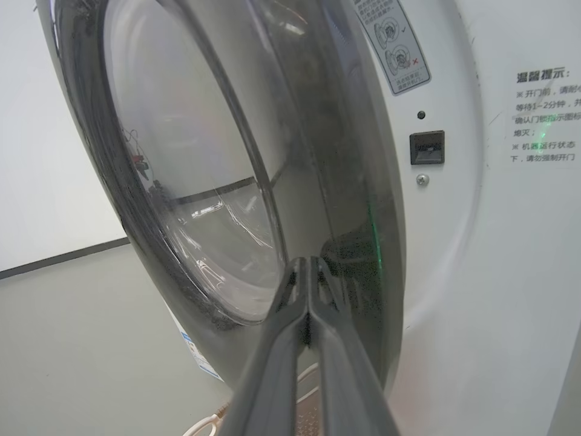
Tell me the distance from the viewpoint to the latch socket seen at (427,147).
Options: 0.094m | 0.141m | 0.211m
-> 0.211m
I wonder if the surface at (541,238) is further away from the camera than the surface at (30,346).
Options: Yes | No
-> No
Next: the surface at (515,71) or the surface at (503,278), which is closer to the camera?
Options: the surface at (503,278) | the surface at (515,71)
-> the surface at (515,71)
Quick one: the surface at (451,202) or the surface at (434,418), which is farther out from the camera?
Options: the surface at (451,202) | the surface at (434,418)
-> the surface at (434,418)
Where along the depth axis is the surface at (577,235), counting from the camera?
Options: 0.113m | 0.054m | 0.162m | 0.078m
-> 0.162m
